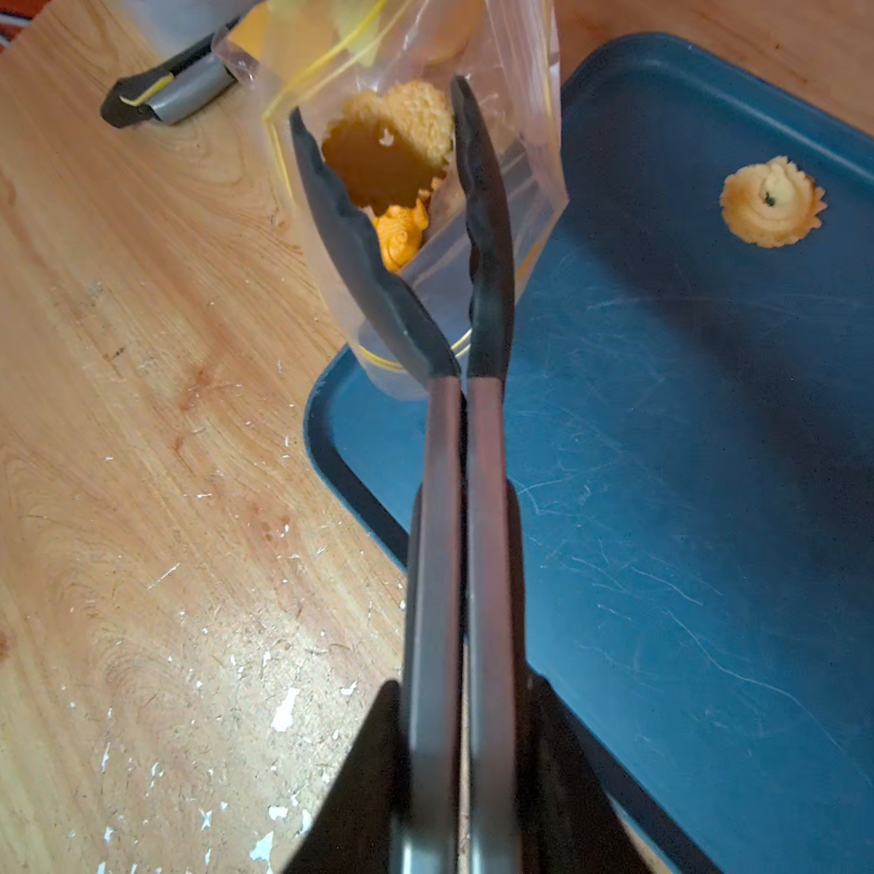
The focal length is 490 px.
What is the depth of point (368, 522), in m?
0.23
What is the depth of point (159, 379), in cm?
28.4
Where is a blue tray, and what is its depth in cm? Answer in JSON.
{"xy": [848, 441], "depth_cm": 20.3}
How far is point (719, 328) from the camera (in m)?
0.22
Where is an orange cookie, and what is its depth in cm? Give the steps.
Pixel: (770, 198)
Opposite edges: (762, 164), (786, 245)
Apparent size = √((786 − 762)² + (245 − 164)²) = 84 px
Real size ≈ 3.7 cm
Distance = focal length × real size ÷ apparent size = 490 × 3.7 ÷ 84 = 21.6 cm
